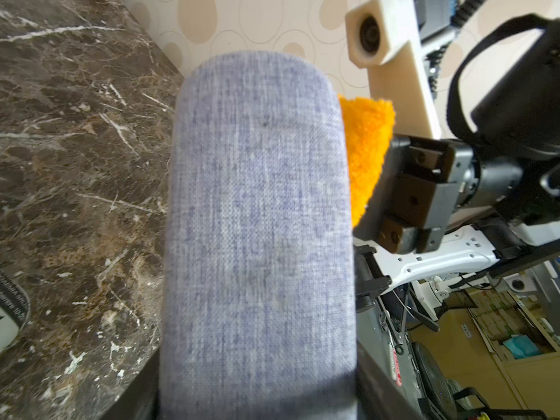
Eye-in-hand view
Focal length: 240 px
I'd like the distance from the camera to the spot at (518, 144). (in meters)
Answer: 0.17 meters
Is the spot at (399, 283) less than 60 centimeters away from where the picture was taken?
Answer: yes
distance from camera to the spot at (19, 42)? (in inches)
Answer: 10 inches
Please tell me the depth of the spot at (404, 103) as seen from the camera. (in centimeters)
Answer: 16 centimeters
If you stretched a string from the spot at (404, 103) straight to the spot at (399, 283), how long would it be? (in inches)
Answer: 12 inches
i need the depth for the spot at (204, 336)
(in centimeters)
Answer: 6 centimeters
